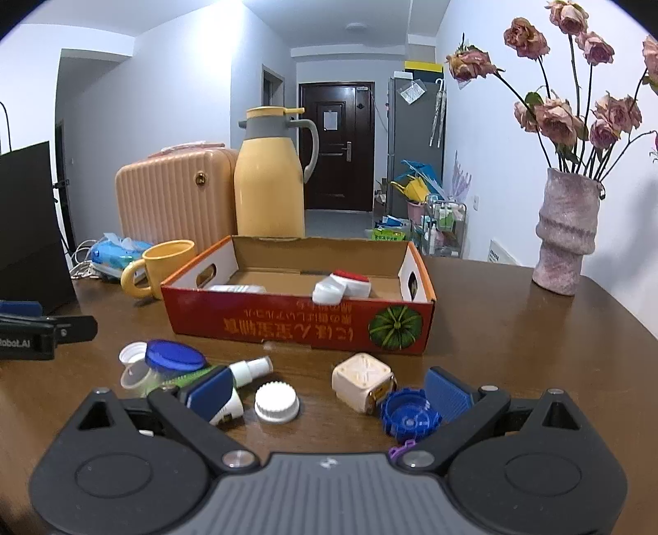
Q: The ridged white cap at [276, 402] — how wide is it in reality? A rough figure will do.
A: It measures about 4 centimetres.
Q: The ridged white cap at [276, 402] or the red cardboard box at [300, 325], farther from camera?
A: The red cardboard box, I'd say.
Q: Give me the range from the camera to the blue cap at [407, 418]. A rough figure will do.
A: Close to 24 centimetres.
